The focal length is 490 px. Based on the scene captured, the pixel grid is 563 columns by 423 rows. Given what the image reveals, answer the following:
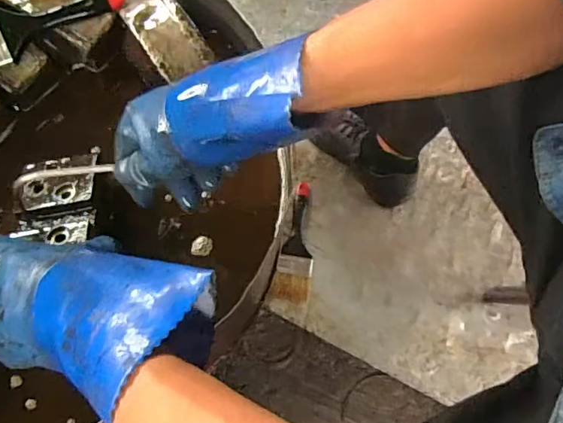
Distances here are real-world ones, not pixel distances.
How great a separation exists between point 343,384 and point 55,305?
554mm

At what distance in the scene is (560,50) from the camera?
0.313 meters

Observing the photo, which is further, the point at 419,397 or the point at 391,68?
the point at 419,397

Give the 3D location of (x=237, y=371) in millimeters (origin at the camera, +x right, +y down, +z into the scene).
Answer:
(-69, 246, 769)

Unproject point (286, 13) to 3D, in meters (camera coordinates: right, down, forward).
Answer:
(0.012, -0.432, 1.042)

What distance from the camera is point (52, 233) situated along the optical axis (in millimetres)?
437

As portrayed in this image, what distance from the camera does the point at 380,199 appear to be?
86.5 centimetres

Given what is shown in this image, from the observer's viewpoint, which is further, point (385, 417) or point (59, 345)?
point (385, 417)

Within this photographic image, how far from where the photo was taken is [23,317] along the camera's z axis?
0.346 meters

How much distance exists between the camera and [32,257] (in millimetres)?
368

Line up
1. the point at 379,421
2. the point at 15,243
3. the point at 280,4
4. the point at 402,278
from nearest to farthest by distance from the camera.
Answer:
1. the point at 15,243
2. the point at 379,421
3. the point at 402,278
4. the point at 280,4

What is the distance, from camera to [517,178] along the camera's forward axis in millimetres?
513

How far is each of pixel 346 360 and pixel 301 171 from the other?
327 millimetres

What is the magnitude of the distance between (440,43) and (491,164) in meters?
0.264

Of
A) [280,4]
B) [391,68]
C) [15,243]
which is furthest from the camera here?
[280,4]

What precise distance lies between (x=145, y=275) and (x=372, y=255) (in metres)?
0.576

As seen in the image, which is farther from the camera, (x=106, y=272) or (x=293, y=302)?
(x=293, y=302)

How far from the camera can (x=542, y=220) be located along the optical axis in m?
0.509

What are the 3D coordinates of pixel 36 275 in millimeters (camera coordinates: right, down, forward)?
(-181, 47, 357)

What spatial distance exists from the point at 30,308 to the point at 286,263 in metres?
0.499

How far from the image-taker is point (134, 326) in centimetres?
30.4

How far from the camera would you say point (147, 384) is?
0.918 ft

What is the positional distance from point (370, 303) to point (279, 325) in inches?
6.14
